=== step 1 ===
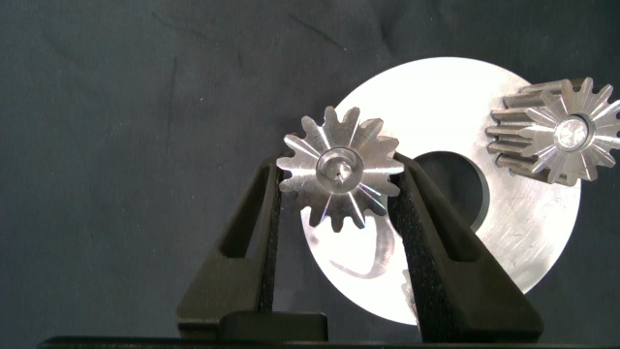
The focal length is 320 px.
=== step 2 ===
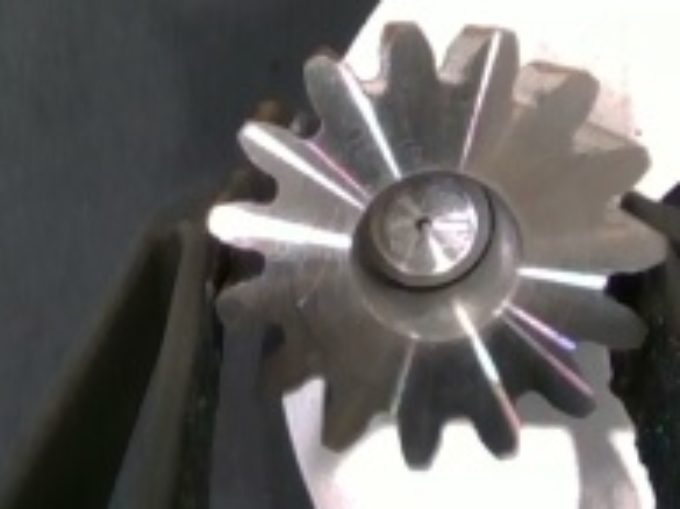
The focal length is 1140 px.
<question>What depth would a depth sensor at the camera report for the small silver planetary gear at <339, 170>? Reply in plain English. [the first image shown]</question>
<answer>Roughly 4 in from the viewpoint.</answer>
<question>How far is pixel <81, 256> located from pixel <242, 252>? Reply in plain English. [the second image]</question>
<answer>About 2 in apart.</answer>
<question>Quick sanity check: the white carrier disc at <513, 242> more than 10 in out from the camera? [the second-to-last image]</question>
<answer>no</answer>
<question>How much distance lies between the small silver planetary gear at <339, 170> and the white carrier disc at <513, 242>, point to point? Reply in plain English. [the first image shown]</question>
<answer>It's about 4 in.</answer>
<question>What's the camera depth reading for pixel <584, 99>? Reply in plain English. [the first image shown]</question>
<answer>Maybe 5 in.</answer>
